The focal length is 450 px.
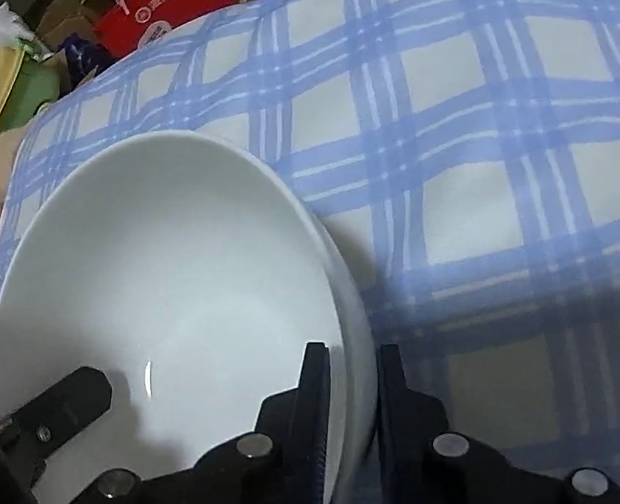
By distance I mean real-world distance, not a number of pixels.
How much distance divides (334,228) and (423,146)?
4.1cm

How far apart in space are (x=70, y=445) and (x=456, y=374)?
13.7 cm

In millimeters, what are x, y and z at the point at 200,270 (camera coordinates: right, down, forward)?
(-39, 7, 159)

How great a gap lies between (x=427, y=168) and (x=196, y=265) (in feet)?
0.284

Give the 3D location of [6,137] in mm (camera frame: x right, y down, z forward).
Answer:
(-259, -93, 313)

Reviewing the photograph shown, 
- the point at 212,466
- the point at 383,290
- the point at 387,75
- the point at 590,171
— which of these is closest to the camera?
the point at 212,466

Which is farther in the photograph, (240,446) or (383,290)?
(383,290)

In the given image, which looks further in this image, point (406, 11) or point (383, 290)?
point (406, 11)

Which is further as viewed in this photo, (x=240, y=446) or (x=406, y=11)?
(x=406, y=11)

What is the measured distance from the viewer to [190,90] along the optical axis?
0.212 m

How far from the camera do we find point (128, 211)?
5.84 inches

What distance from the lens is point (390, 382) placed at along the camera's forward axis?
0.096 meters

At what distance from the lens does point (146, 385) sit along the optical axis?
0.542 feet

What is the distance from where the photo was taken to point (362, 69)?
0.167 metres

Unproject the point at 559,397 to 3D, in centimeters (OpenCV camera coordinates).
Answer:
(6.4, 3.9, 10.1)

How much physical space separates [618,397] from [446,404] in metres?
0.048

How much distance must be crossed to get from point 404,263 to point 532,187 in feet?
0.148

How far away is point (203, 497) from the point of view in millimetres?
64

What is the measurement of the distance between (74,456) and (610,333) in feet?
0.586

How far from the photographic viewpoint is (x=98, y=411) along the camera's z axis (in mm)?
148

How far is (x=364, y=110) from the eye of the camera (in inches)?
6.37

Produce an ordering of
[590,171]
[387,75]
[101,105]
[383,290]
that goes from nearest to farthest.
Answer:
[590,171] < [383,290] < [387,75] < [101,105]

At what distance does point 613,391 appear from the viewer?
0.094 meters
